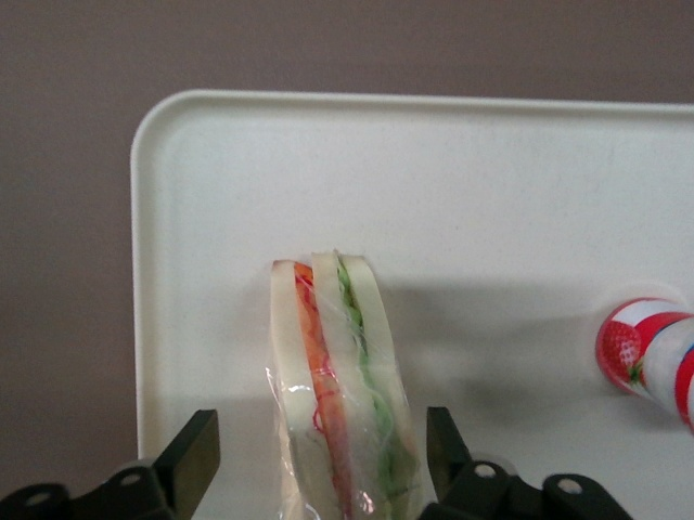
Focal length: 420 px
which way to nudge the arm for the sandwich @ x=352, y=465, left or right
That's right.
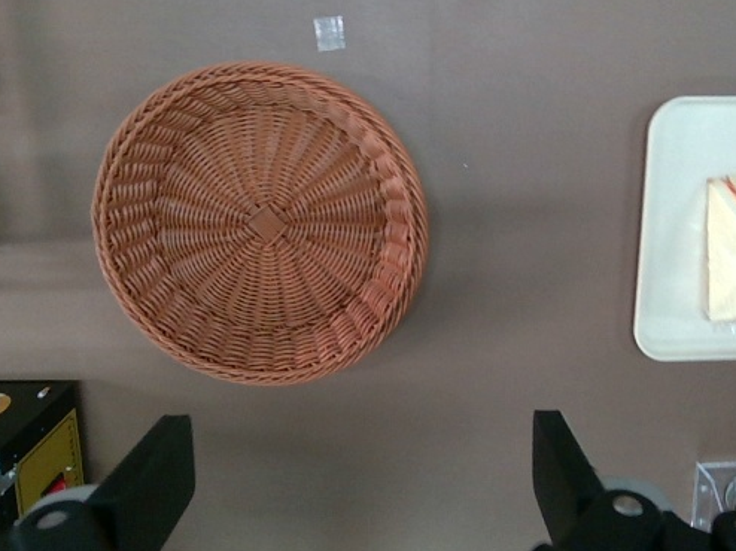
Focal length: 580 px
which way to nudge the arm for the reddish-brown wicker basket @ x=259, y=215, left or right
That's left.
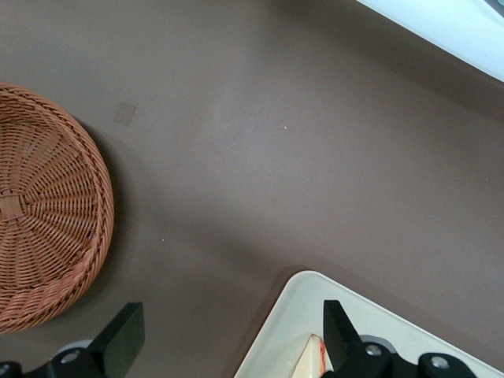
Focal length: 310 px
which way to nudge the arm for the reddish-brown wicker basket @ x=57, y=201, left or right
That's left.
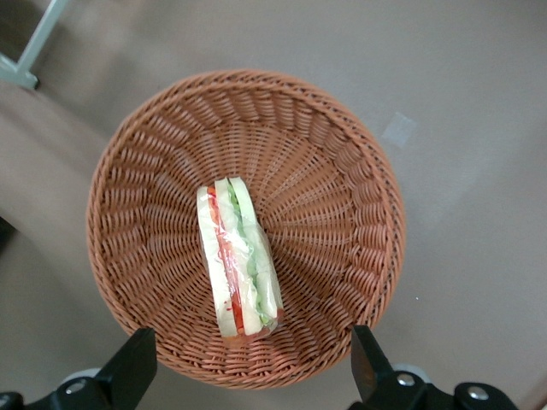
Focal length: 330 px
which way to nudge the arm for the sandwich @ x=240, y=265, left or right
That's left.
